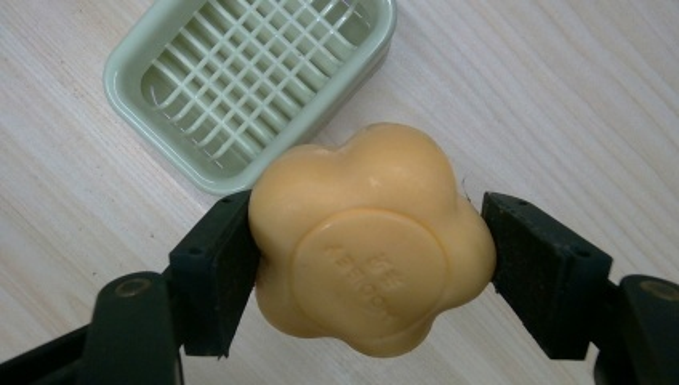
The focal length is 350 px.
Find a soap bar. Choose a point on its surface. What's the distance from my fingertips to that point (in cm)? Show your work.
Where the fingertips would meet: pixel (366, 219), depth ~ 11.2 cm
Soap bar: pixel (373, 239), depth ~ 7.3 cm
Ahead = object depth - fingertip depth = 7.3 - 11.2 = -3.9 cm
Right of the fingertips ~ -0.2 cm
Down from the fingertips ~ 0.1 cm
Total distance = sqrt(ahead**2 + right**2 + down**2) = sqrt((-3.9)**2 + (-0.2)**2 + 0.1**2) = 3.9 cm
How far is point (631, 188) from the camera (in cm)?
18.3
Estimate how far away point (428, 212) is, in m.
0.07
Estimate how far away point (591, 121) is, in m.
0.18
